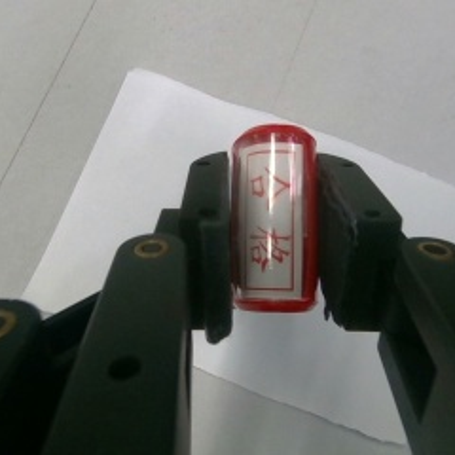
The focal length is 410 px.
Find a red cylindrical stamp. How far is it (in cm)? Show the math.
Pixel: (273, 228)
Edge pixels: (273, 124), (273, 311)
Apparent span = 311 − 124 = 187 px
Actual span ≈ 4.7 cm
Distance = focal length × actual span / apparent span = 410 × 4.7 / 187 = 10.3 cm
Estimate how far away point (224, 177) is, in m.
0.103
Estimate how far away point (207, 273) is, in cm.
8.7
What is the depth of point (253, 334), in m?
0.158
